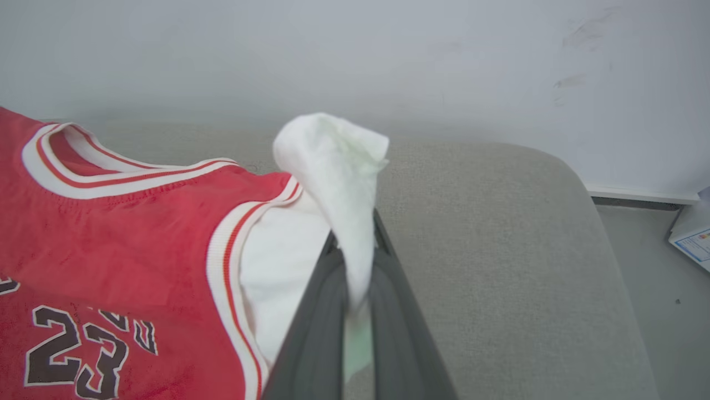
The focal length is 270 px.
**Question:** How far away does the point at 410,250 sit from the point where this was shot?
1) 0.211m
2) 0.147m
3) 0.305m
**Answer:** 3

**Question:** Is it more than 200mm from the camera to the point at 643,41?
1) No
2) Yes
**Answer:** 2

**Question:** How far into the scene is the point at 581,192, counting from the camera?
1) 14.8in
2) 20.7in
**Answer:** 1

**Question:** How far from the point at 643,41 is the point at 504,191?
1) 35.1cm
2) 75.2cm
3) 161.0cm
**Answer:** 1

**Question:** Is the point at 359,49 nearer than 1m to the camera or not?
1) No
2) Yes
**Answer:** 2

